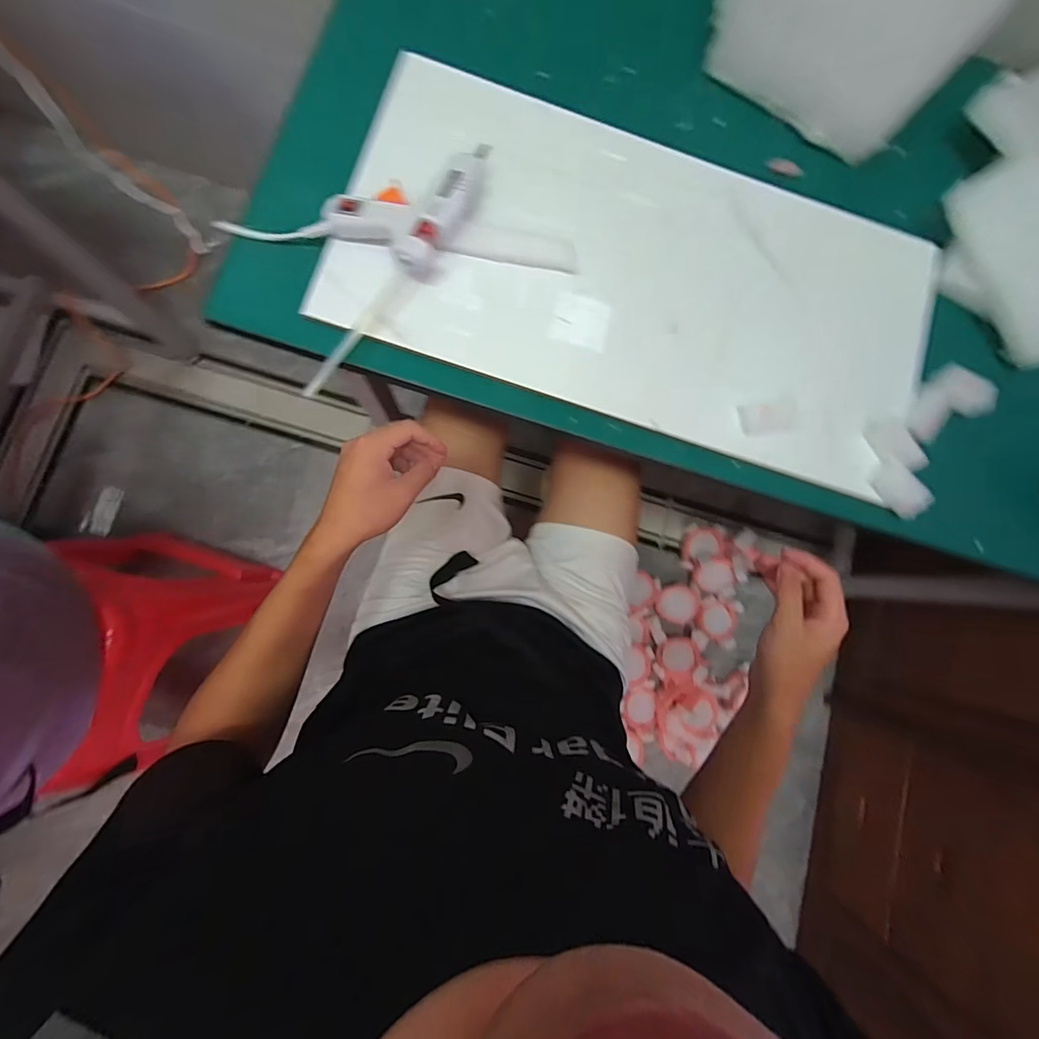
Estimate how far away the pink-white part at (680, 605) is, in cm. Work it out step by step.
Edges: (655, 604), (700, 604)
Real span ≈ 11.3 cm
Span in the image = 700 - 655 = 45 px
Focal length ≈ 470 px
Depth = focal length × real span / span in the image = 470 × 11.3 / 45 = 118.0 cm
